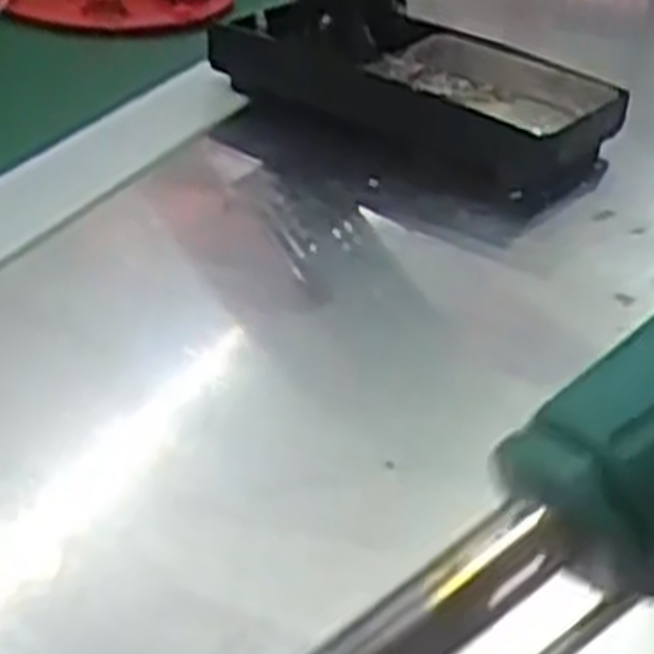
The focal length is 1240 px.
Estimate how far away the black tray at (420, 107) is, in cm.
53.5
